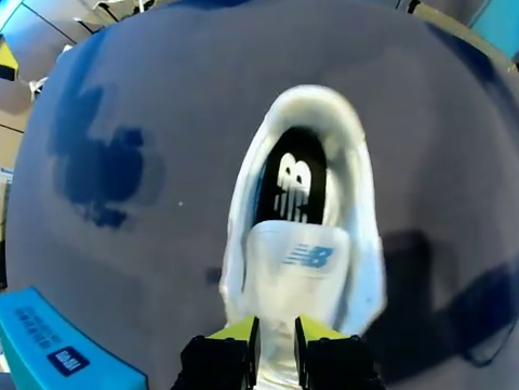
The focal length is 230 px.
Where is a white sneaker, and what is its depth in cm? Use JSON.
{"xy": [303, 252], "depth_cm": 12.8}
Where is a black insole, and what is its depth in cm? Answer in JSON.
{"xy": [293, 182], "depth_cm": 17.5}
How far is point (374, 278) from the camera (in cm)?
11.0
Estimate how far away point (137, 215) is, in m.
0.235
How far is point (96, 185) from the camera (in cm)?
24.5
